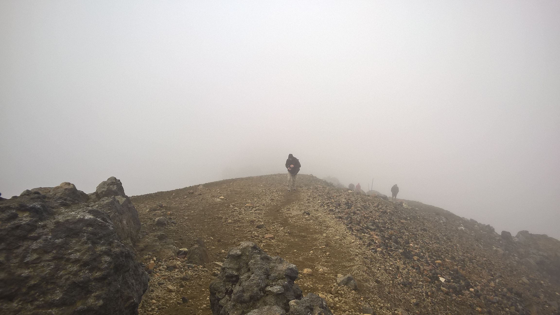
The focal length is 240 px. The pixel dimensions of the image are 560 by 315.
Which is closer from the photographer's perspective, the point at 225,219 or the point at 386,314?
the point at 386,314

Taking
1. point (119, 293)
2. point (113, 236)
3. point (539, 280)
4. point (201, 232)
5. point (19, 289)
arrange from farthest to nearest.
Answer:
1. point (539, 280)
2. point (201, 232)
3. point (113, 236)
4. point (119, 293)
5. point (19, 289)

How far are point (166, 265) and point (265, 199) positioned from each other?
10.6 m

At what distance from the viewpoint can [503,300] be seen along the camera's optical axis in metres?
11.4

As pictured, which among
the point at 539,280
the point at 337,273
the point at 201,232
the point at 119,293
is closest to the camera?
the point at 119,293

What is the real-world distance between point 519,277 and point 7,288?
23.5 metres

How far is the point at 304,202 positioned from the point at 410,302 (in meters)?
9.97

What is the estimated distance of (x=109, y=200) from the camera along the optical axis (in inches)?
366

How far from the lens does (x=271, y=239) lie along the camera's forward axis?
39.9 feet

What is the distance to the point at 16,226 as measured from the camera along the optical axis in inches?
203

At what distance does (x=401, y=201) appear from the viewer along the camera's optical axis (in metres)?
29.8

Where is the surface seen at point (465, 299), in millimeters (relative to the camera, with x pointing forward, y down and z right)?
(10492, 6344, 8272)

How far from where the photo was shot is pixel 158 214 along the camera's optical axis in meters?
13.2

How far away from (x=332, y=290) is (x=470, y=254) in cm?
1288

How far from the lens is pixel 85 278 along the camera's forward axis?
16.1 feet

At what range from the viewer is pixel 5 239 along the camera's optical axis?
484cm

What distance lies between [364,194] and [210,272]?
750 inches

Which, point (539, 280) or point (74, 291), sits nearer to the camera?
point (74, 291)

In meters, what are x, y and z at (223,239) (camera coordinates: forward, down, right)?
(11.70, 4.08, -2.81)

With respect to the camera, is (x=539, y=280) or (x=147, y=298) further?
(x=539, y=280)

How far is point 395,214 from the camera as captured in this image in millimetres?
17422

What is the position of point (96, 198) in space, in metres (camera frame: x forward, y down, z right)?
(10.84, 1.87, -8.45)

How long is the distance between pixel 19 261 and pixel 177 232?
7073 millimetres
